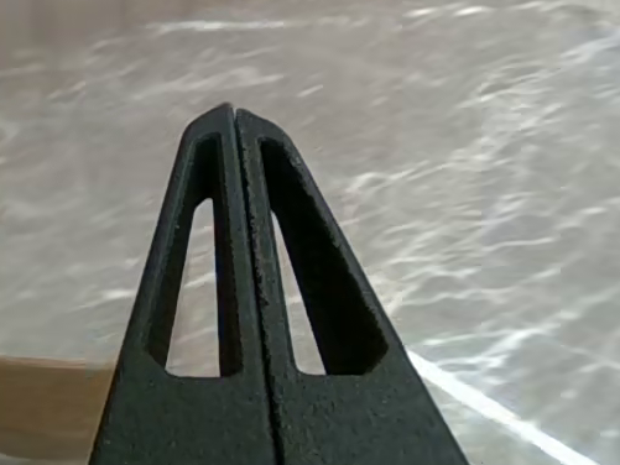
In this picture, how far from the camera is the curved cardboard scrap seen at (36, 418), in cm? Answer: 23.6 centimeters
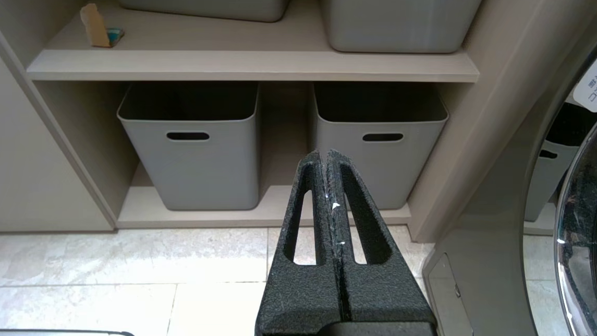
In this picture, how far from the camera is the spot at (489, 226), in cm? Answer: 52.5 centimeters
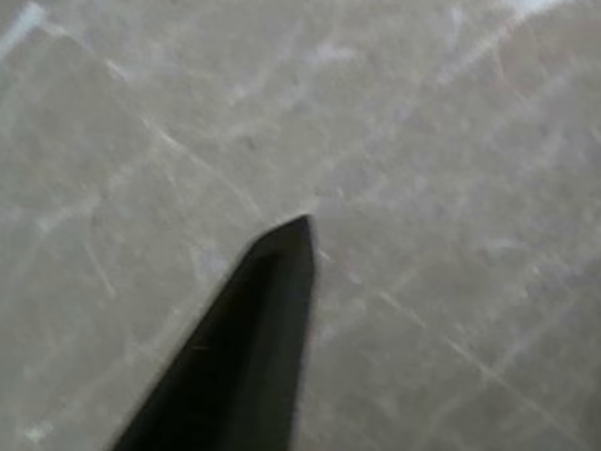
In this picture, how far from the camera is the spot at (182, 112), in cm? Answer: 16.1 centimeters
